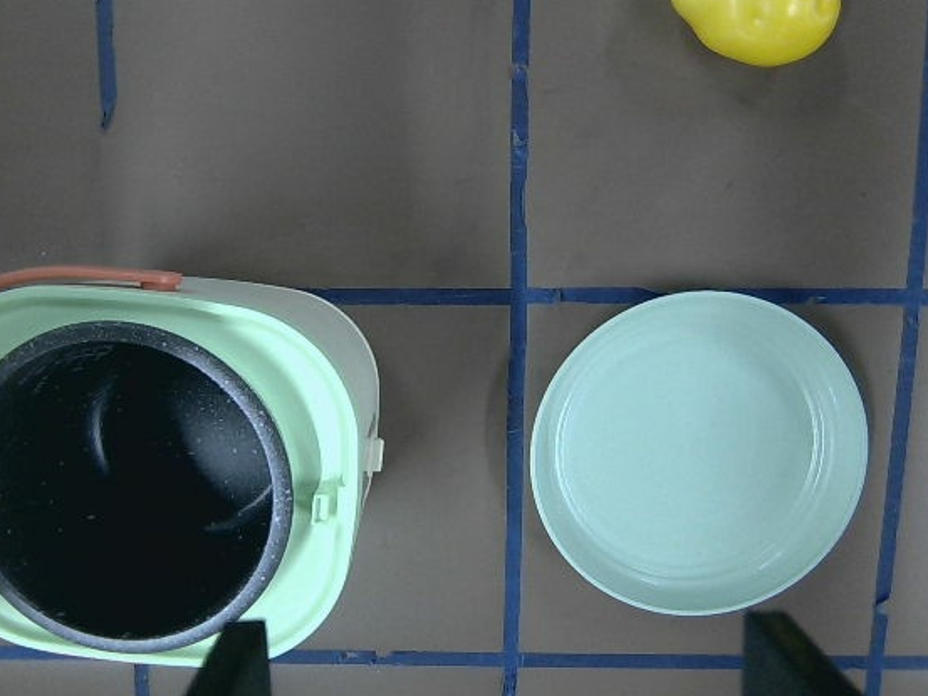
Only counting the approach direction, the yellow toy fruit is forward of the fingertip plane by 11 inches.
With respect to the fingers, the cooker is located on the left.
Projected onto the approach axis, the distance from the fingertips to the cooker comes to 6 inches.
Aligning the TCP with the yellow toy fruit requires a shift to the right.
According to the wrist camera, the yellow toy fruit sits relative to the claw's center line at 8 inches up.
